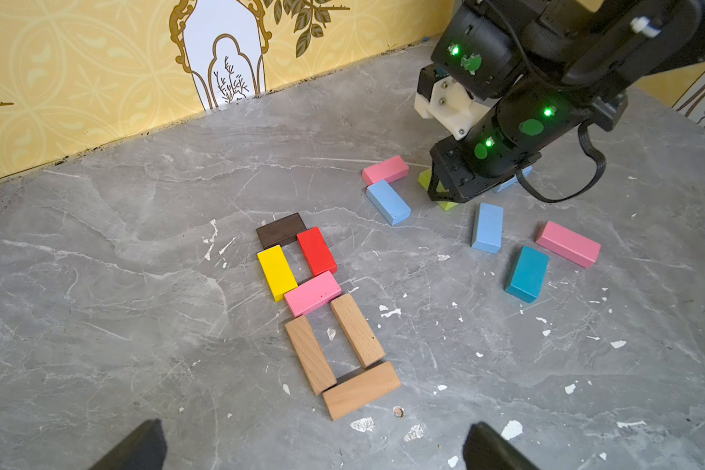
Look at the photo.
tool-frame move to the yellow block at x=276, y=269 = Left: 1.5 inches, then down: 3.3 inches, then forward: 10.3 inches.
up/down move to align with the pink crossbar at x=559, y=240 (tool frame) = Down: 2.2 inches.
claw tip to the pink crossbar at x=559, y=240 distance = 16.1 inches.
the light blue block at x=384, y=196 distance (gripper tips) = 14.1 inches.
